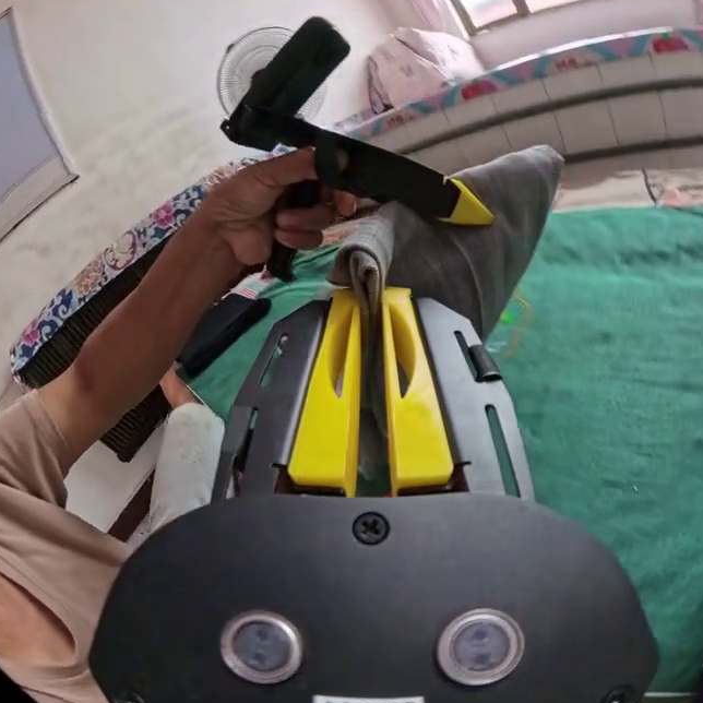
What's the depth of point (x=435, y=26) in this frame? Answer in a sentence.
It's about 7.7 ft away.
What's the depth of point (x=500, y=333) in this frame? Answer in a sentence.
It's about 2.0 ft away.
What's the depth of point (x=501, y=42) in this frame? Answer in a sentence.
It's about 7.2 ft away.
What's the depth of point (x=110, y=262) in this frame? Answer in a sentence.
It's about 4.5 ft away.
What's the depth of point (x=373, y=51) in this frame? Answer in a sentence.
It's about 7.8 ft away.
